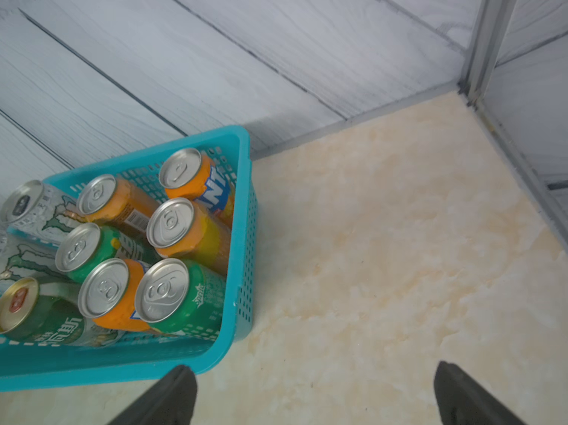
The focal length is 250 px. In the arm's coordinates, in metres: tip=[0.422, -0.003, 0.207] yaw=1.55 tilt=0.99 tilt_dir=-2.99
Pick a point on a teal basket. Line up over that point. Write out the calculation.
Teal basket: at (245, 239)
Going straight down, the gripper lands at: (365, 370)
Offset right in the image ≈ -0.102 m
Offset up in the image ≈ 0.107 m
Image right, in the arm's axes = (cos(yaw), sin(yaw)) = (cos(1.55), sin(1.55)) = (0.021, 1.000)
Image up, in the arm's axes = (-sin(yaw), cos(yaw)) = (-1.000, 0.021)
Move = offset right × image right + offset up × image up = -0.102 × (0.021, 1.000) + 0.107 × (-1.000, 0.021) = (-0.109, -0.100) m
Goal = tip + move = (0.422, -0.003) + (-0.109, -0.100) = (0.313, -0.103) m
Distance to move = √((-0.109)² + (-0.100)²) = 0.148 m
Already lined up (within 0.02 m)? 0.148 ≥ 0.02, so no
